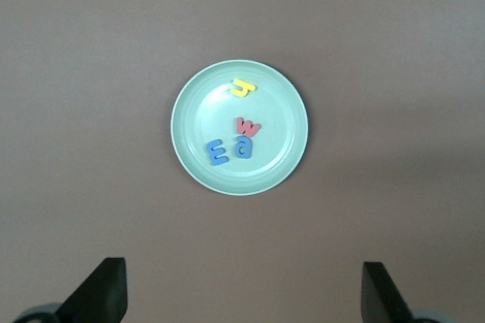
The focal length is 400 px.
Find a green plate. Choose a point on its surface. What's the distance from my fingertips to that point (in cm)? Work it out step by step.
Where the fingertips would meet: pixel (244, 281), depth ≈ 16.4 cm
Green plate: pixel (261, 126), depth ≈ 60.3 cm
Ahead = object depth − fingertip depth = 60.3 − 16.4 = 43.9 cm
Right of the fingertips ≈ -0.3 cm
Down from the fingertips ≈ -6.8 cm
Total distance = √(ahead² + right² + down²) = √(43.9² + (-0.3)² + (-6.8)²) = 44.4 cm
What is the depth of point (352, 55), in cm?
59.6
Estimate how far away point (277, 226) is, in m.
0.628
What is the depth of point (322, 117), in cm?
60.7
